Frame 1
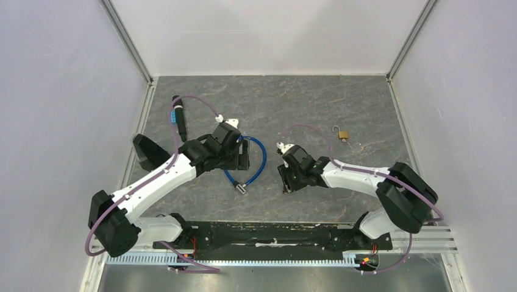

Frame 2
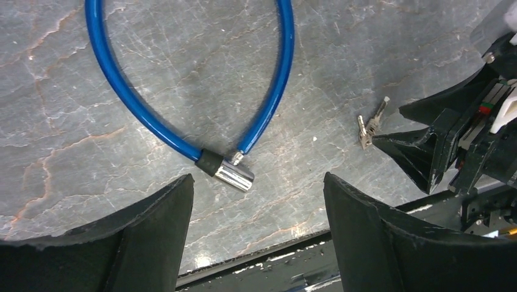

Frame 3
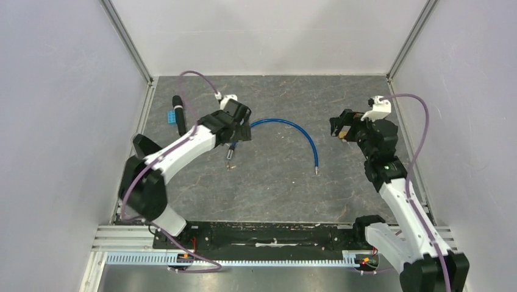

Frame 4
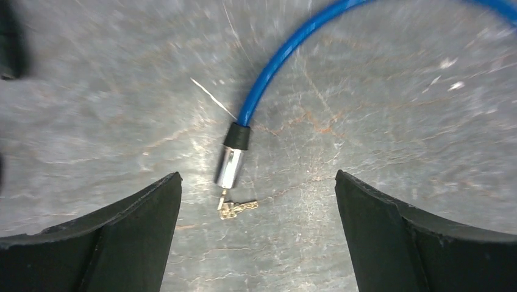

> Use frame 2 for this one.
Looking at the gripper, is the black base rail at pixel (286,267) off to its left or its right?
It's right for the black base rail at pixel (286,267).
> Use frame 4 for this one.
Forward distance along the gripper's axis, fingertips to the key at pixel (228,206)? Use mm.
About 45 millimeters, forward only.
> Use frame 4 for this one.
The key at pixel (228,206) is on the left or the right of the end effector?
Easy: left.
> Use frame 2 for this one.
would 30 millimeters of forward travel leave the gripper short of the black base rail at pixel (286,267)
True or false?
False.
